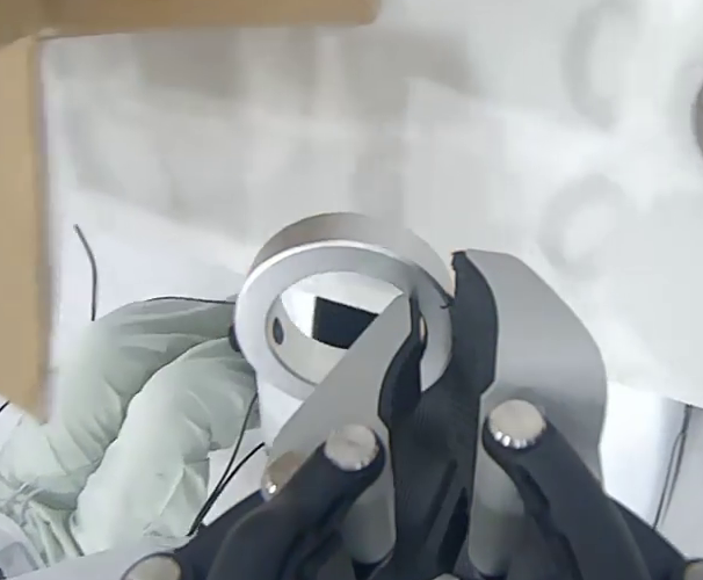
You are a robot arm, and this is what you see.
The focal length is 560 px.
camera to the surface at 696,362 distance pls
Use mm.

around 235 mm

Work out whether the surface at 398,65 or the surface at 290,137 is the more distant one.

the surface at 290,137

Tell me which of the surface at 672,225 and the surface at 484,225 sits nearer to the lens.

the surface at 672,225

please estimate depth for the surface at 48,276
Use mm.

around 184 mm

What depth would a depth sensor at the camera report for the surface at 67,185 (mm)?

around 507 mm

